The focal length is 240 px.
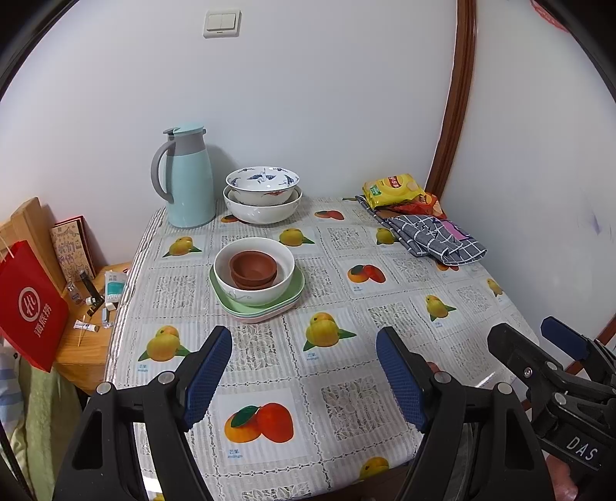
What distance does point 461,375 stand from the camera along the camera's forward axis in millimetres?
303

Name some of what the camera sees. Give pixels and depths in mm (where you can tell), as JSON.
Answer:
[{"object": "cluttered side table", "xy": [89, 347]}, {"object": "light blue thermos jug", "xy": [189, 177], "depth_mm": 451}, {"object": "larger white bowl", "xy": [262, 212], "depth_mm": 498}, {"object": "folded grey checked cloth", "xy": [435, 239]}, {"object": "red bag", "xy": [31, 305]}, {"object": "blue-patterned bowl", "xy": [263, 185]}]

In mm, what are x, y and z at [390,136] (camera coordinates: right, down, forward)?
(289, -439, 665)

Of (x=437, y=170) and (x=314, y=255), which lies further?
(x=437, y=170)

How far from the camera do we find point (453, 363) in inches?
12.70

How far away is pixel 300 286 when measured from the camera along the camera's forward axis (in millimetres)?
372

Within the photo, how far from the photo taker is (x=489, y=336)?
10.0cm

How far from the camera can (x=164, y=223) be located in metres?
0.53

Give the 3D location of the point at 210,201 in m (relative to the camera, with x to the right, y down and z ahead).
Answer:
(-0.230, -0.165, 0.537)

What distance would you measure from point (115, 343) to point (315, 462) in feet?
1.09

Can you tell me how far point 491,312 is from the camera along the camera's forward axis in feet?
1.36

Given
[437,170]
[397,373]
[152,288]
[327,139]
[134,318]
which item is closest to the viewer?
[397,373]

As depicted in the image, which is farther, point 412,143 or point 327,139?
point 412,143

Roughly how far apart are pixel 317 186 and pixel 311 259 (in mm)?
336

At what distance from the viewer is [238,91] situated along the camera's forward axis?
464 millimetres

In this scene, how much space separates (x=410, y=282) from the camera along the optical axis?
465 mm

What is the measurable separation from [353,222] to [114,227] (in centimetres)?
73.7

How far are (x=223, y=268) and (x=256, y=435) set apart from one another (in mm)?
238
